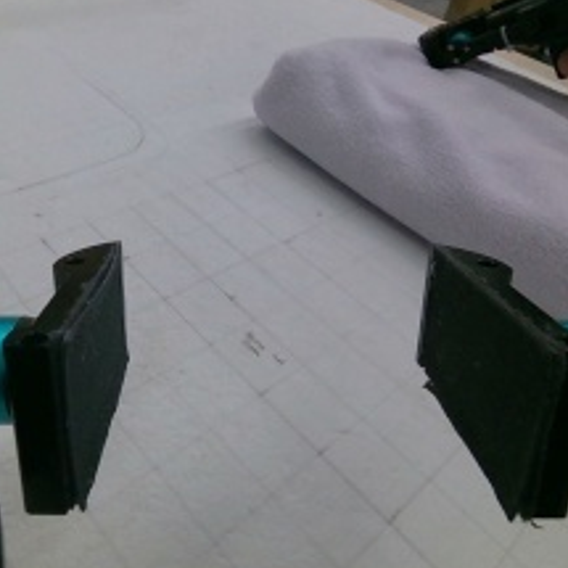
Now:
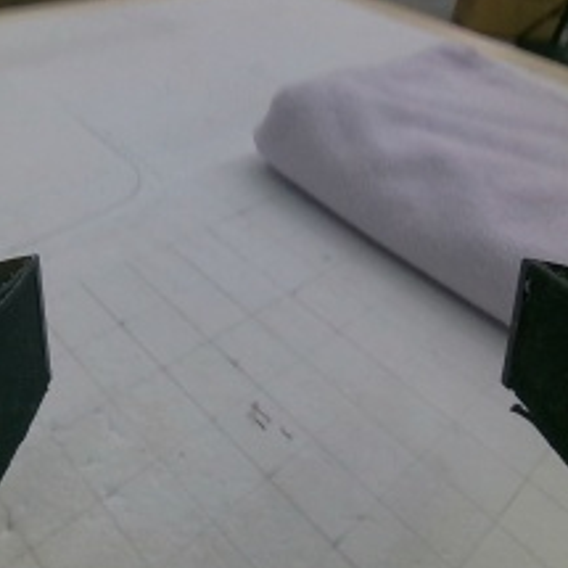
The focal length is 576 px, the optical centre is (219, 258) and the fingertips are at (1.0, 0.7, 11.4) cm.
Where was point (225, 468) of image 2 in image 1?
[222, 385]
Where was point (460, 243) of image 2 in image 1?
[444, 198]
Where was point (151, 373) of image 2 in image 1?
[153, 302]
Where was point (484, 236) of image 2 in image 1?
[466, 192]
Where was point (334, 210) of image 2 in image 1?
[327, 169]
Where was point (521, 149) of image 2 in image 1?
[502, 119]
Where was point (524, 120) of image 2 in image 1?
[506, 95]
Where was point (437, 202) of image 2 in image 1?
[424, 160]
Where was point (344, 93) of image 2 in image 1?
[341, 60]
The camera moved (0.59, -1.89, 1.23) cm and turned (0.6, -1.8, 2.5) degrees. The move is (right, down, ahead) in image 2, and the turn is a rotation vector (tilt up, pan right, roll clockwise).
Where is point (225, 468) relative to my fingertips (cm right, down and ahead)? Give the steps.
Same point in image 1: (222, 385)
Lens distortion: small
With the camera's turn undone = (222, 385) rotated by (-0.6, 1.8, -2.5) degrees = (246, 391)
Disparity in y = 391 - 468 = -77 px
Pixels from centre = 391 - 258 = 133 px
Depth = (focal length * move down - pixels from centre * move ahead) / disparity = (576 * (-1.89) - 133 * 1.23) / (-77) = (-1088.64 - 163.59) / (-77) = -1252.23 / (-77) = 16.3 cm
Right of the camera = (x - centre x) * depth / focal length = (225 - 219) * 16.3 / 576 = 0.2 cm
Down from the camera = (y - centre y) * depth / focal length = (468 - 258) * 16.3 / 576 = 5.9 cm
Offset = (right, down, depth) - fingertips = (0.2, 5.9, 16.3) - (1.0, 0.7, 11.4) = (-0.8, 5.2, 4.9) cm
Between the fingers? no
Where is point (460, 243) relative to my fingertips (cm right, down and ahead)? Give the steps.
Same point in image 1: (444, 198)
Lens distortion: small
With the camera's turn undone = (444, 198) rotated by (-0.6, 1.8, -2.5) degrees = (462, 193)
Disparity in y = 193 - 243 = -50 px
Pixels from centre = 193 - 258 = -65 px
Depth = (focal length * move down - pixels from centre * move ahead) / disparity = (576 * (-1.89) - (-65) * 1.23) / (-50) = (-1088.64 - (-79.95)) / (-50) = -1008.69 / (-50) = 20.2 cm
Right of the camera = (x - centre x) * depth / focal length = (460 - 219) * 20.2 / 576 = 8.5 cm
Down from the camera = (y - centre y) * depth / focal length = (243 - 258) * 20.2 / 576 = -0.5 cm
Offset = (right, down, depth) - fingertips = (8.5, -0.5, 20.2) - (1.0, 0.7, 11.4) = (7.5, -1.2, 8.8) cm
Between the fingers? no
